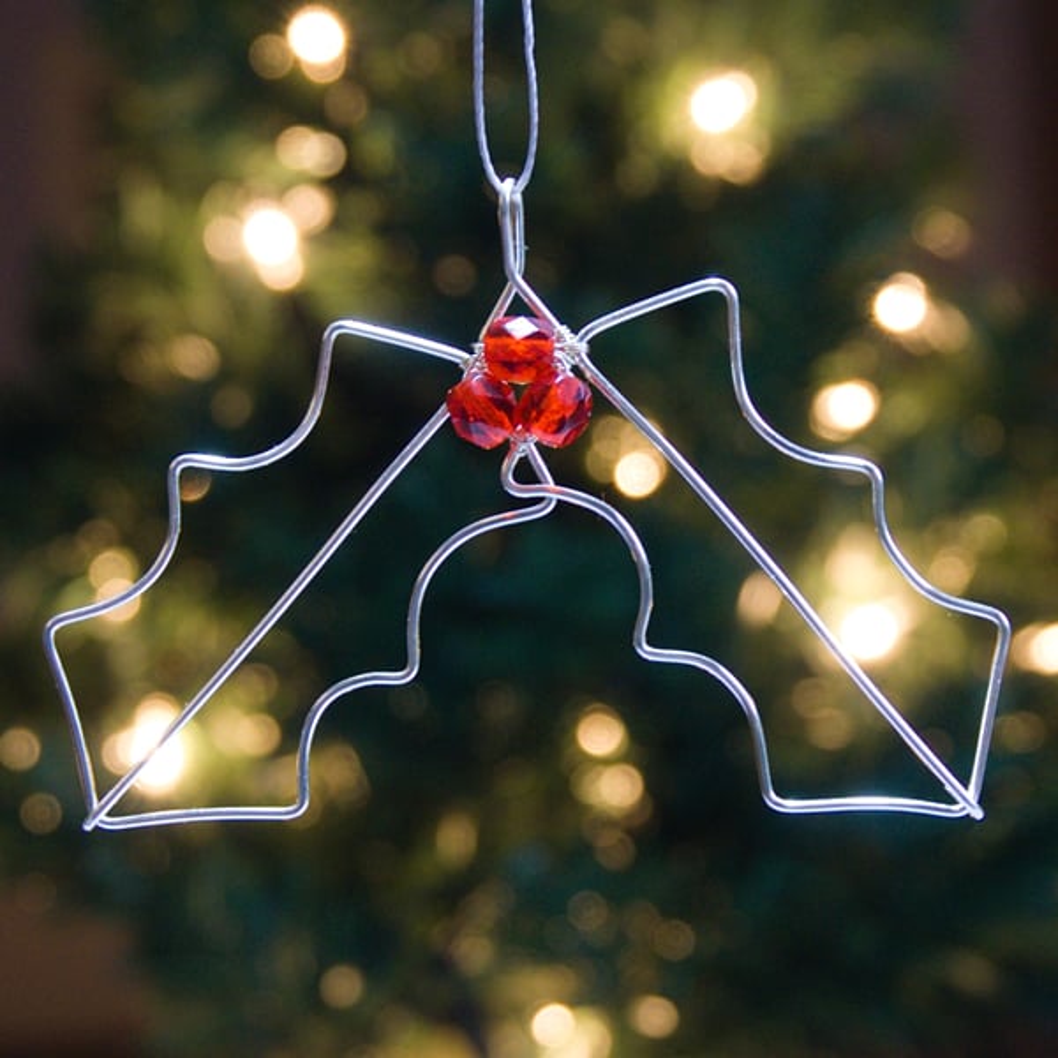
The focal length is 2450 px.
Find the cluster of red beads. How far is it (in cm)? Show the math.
Position in the image: (538, 397)
Endpoints: (448, 390), (589, 392)
Size in the image = sqrt((589 - 448)^2 + (392 - 390)^2) = 141 px
Physical size ≈ 1.5 cm
Distance from the camera = focal length * physical size / size in the image = 2450 * 1.5 / 141 = 26.1 cm
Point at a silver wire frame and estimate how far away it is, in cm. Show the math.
Position in the image: (531, 512)
Endpoints: (44, 632), (997, 610)
Size in the image = sqrt((997 - 44)^2 + (632 - 610)^2) = 953 px
Physical size ≈ 9.9 cm
Distance from the camera = focal length * physical size / size in the image = 2450 * 9.9 / 953 = 25.5 cm
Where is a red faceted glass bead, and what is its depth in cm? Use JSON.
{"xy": [482, 409], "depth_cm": 25.4}
